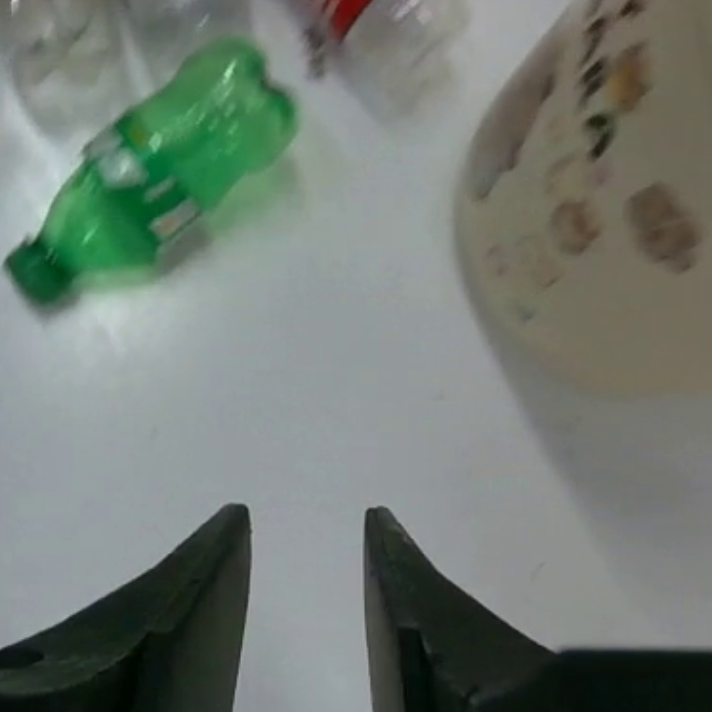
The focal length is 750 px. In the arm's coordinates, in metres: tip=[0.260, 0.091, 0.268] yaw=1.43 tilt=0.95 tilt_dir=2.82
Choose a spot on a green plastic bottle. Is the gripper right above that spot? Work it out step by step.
Green plastic bottle: at (216, 125)
Where the gripper would land: (204, 489)
Offset right in the image ≈ -0.002 m
Offset up in the image ≈ 0.170 m
Image right, in the arm's axes = (cos(yaw), sin(yaw)) = (cos(1.43), sin(1.43)) = (0.140, 0.990)
Image up, in the arm's axes = (-sin(yaw), cos(yaw)) = (-0.990, 0.140)
Move = offset right × image right + offset up × image up = -0.002 × (0.140, 0.990) + 0.170 × (-0.990, 0.140) = (-0.169, 0.022) m
Target = tip + move = (0.260, 0.091) + (-0.169, 0.022) = (0.091, 0.113) m
Length of the move = √((-0.169)² + 0.022²) = 0.170 m
Lined up (within 0.02 m)? 0.170 ≥ 0.02, so no
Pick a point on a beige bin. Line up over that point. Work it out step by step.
Beige bin: at (663, 231)
Where the gripper would land: (204, 489)
Offset right in the image ≈ 0.158 m
Offset up in the image ≈ 0.101 m
Image right, in the arm's axes = (cos(yaw), sin(yaw)) = (cos(1.43), sin(1.43)) = (0.140, 0.990)
Image up, in the arm's axes = (-sin(yaw), cos(yaw)) = (-0.990, 0.140)
Move = offset right × image right + offset up × image up = 0.158 × (0.140, 0.990) + 0.101 × (-0.990, 0.140) = (-0.078, 0.171) m
Target = tip + move = (0.260, 0.091) + (-0.078, 0.171) = (0.182, 0.262) m
Length of the move = √((-0.078)² + 0.171²) = 0.188 m
Lined up to begin with (within 0.02 m)? 0.188 ≥ 0.02, so no
